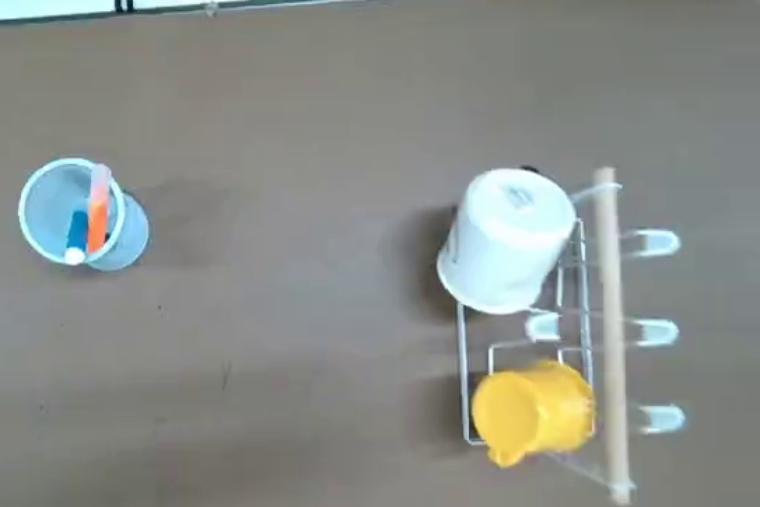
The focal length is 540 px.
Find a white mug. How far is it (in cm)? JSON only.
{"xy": [504, 258], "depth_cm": 41.8}
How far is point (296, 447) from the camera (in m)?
0.567
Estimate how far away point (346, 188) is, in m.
0.562
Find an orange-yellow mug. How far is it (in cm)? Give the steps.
Pixel: (533, 408)
Opposite edges: (475, 425), (594, 396)
Span in the image = √((594 − 475)² + (425 − 396)²) = 122 px
True span ≈ 9.8 cm
Depth = focal length × true span / span in the image = 540 × 9.8 / 122 = 43.4 cm
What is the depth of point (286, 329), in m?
0.565
